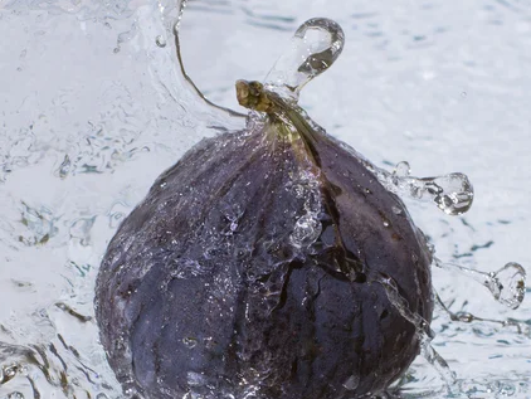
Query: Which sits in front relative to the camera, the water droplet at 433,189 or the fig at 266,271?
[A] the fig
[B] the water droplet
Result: A
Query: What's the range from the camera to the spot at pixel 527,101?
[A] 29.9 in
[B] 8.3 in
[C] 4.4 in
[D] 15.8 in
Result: D
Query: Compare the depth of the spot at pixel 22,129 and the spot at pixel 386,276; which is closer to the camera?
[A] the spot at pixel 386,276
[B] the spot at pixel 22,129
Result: A
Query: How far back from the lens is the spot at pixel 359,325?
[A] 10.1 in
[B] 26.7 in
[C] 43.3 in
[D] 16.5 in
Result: A
